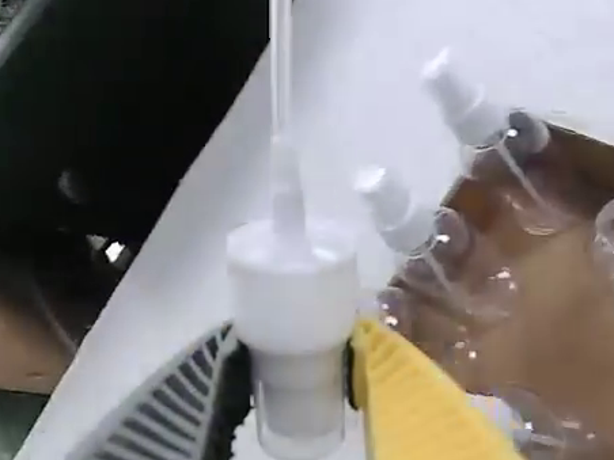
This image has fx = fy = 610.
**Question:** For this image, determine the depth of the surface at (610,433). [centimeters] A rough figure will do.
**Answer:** I'd estimate 30 cm.

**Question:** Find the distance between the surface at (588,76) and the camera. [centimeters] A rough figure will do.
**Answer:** 38 cm from the camera.

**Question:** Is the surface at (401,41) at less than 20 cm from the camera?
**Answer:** no

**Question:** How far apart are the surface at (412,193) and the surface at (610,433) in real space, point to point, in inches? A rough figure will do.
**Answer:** ~7 in

